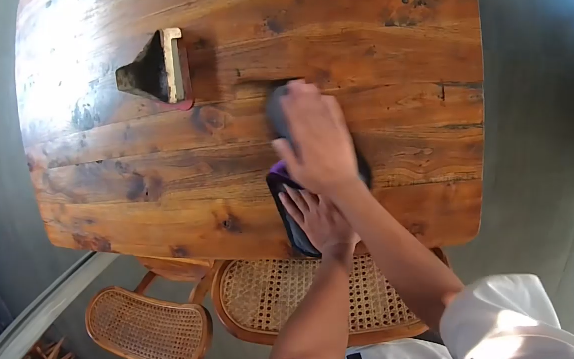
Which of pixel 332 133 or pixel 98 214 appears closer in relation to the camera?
pixel 332 133

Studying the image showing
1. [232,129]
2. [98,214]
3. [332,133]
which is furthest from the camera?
[98,214]

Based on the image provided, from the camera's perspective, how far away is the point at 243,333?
0.56 metres

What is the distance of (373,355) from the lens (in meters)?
0.50

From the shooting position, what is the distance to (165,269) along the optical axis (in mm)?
1036

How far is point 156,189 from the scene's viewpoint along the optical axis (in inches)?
23.35

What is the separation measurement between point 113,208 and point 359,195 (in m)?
0.55

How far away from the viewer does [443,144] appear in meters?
0.46

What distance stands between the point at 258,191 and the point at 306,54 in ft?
0.82

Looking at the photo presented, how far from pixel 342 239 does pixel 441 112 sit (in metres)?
0.27

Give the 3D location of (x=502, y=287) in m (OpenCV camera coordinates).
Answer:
(0.237, 0.130, 0.269)

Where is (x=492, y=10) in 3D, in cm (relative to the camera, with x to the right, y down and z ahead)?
(77.3, -67.7, 86.6)

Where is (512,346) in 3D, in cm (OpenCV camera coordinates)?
(19.2, 15.9, 18.9)

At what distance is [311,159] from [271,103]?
0.371 feet

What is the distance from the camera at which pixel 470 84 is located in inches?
16.32

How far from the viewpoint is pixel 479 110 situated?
0.42 metres

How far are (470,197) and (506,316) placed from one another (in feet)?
0.99

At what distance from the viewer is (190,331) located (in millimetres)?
764

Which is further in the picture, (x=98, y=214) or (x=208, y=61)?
(x=98, y=214)

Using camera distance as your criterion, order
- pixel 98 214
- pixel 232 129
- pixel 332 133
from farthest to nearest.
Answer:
1. pixel 98 214
2. pixel 232 129
3. pixel 332 133

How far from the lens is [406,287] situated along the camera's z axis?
0.37m

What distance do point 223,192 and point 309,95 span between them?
0.24 m
